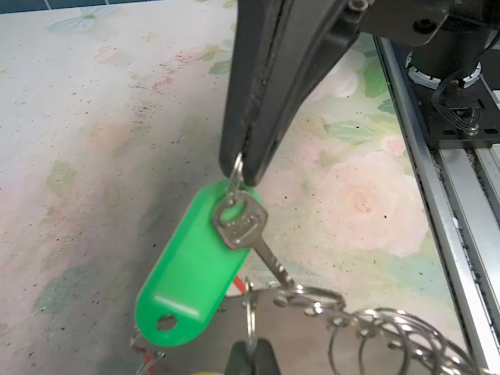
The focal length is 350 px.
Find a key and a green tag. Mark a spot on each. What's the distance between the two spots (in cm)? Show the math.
Key: pixel (239, 231), depth ≈ 9.5 cm
Green tag: pixel (191, 277), depth ≈ 9.6 cm
Difference in the image plane ≈ 1.8 cm
Depth difference = 9.6 - 9.5 = 0.1 cm
Total distance = √(difference in the image plane² + depth difference²) = √(1.8² + 0.1²) = 1.8 cm
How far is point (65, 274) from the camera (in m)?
0.28
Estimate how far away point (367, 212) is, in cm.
28.5
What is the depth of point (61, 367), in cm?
23.6
